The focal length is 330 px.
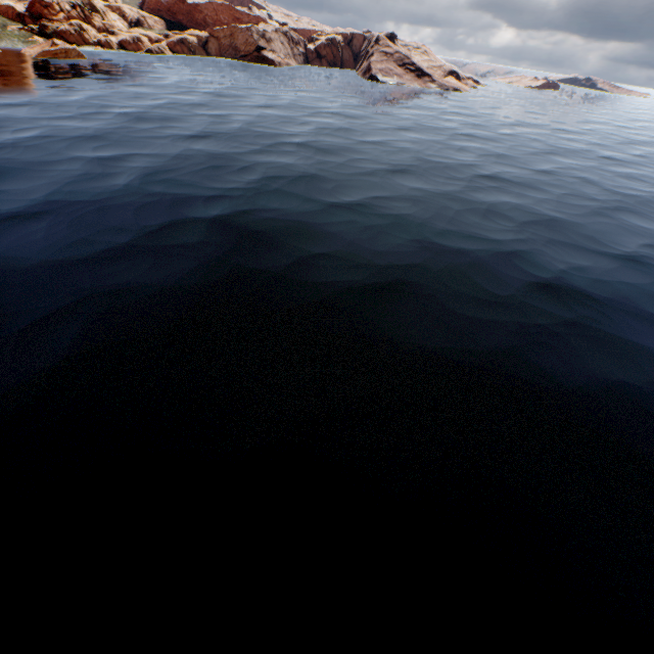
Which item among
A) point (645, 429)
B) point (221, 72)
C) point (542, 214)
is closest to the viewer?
point (645, 429)

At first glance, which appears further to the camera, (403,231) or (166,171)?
(166,171)

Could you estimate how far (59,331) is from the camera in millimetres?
12070

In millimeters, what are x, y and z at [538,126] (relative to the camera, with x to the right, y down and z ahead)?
(39727, -37803, 61562)

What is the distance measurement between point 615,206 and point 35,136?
5151 cm

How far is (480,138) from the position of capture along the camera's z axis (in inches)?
1853

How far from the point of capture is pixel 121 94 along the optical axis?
4319cm

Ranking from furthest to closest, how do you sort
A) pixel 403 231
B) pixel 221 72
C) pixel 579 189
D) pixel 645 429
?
pixel 221 72 → pixel 579 189 → pixel 403 231 → pixel 645 429

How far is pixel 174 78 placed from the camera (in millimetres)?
57781

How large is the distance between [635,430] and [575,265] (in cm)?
1266

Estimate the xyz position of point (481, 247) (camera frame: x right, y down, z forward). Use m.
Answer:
(9.88, -5.06, 20.88)

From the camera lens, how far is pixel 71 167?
77.3 ft

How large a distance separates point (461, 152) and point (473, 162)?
423cm

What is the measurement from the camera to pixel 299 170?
2828 centimetres

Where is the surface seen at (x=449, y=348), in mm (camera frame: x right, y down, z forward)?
(5085, 915, 13617)

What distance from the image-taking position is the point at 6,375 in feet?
34.4

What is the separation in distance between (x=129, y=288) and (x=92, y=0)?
357ft

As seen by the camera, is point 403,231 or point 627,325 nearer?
point 627,325

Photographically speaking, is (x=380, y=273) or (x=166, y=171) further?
(x=166, y=171)

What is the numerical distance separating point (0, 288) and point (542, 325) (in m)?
23.8

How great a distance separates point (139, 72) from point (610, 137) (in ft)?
286

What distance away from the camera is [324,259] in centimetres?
1789

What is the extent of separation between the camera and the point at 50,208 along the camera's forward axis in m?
18.7
